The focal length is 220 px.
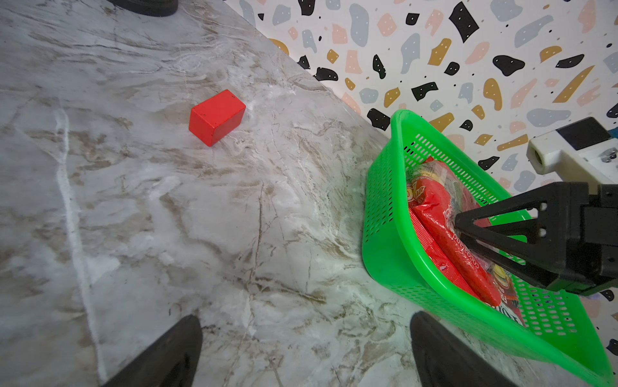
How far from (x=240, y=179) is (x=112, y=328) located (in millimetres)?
147

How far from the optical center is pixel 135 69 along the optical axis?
22.9 centimetres

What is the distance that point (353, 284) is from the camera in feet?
0.808

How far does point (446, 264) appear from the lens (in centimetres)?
22.2

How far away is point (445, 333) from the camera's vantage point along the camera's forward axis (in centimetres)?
7.9

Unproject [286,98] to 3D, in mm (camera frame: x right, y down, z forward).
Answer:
(-30, -154, 347)

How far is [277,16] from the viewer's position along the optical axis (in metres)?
0.392

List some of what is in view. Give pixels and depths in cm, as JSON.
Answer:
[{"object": "basket", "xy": [381, 207], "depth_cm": 24.8}]

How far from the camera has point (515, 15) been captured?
0.331 metres

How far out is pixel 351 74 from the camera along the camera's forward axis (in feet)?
1.418

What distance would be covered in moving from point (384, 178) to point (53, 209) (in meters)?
0.300

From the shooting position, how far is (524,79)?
1.241 ft

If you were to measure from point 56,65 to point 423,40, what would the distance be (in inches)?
18.95

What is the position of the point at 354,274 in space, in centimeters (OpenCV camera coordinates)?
(5.7, 8.0, 25.3)

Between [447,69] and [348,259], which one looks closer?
[348,259]

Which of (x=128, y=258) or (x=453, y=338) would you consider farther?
(x=128, y=258)

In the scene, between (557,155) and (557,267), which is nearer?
(557,267)

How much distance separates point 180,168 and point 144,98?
0.271ft
